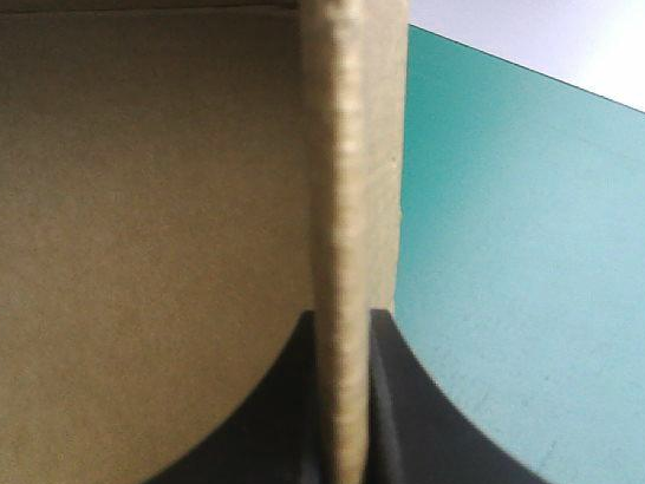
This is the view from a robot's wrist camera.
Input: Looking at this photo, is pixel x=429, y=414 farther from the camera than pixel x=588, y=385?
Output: no
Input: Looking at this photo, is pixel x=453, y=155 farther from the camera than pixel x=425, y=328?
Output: yes
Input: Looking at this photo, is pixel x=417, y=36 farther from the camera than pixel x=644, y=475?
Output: yes
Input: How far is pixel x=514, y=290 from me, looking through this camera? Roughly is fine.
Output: roughly 41 cm
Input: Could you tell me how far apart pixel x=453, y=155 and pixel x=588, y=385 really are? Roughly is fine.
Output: roughly 20 cm
